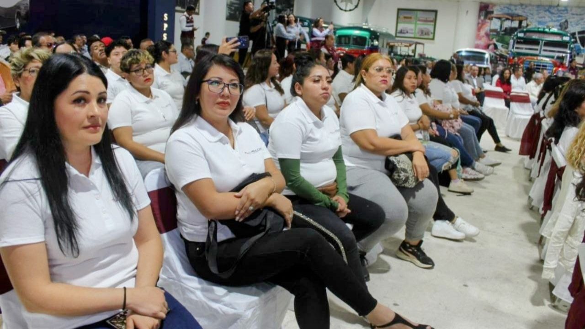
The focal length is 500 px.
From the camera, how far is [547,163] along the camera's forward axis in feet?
14.4

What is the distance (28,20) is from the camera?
7855 millimetres

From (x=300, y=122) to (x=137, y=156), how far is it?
42.5 inches

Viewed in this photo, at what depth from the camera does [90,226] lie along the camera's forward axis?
144 centimetres

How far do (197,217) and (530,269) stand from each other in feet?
8.43

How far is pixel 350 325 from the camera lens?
100 inches

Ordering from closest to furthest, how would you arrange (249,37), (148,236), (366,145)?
(148,236) → (366,145) → (249,37)

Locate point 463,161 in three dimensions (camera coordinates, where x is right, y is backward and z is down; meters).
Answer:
(1.96, -5.77, -0.03)

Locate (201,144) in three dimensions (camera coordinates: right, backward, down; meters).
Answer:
(-0.35, -1.94, -0.08)

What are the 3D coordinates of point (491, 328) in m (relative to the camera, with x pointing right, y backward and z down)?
(1.05, -2.67, 0.87)

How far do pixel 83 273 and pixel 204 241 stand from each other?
58 cm

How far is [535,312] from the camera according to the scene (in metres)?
2.88

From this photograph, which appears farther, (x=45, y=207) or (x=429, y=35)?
(x=429, y=35)

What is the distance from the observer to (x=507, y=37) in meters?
21.3

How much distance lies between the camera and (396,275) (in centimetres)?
321

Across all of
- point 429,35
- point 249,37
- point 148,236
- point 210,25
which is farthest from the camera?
point 429,35

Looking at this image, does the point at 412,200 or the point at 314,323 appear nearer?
the point at 314,323

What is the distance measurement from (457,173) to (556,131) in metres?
1.45

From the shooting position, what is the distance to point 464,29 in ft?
76.3

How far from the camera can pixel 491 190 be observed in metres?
5.43

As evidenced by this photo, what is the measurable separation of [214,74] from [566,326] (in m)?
1.81

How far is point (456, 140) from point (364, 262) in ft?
9.51

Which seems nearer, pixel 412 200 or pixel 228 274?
pixel 228 274
